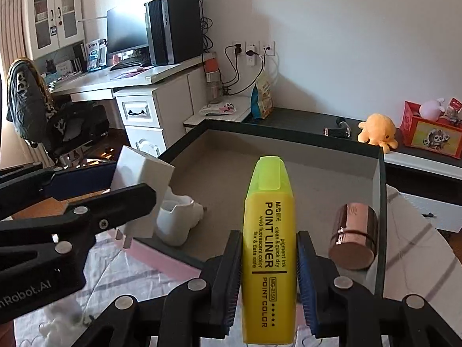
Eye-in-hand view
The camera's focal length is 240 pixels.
distance the copper-coloured cylinder at (x=353, y=237) to the yellow highlighter at (x=269, y=255) = 13.1 cm
far object the copper-coloured cylinder vs the yellow highlighter = The copper-coloured cylinder
the yellow highlighter width across = 2.5 cm
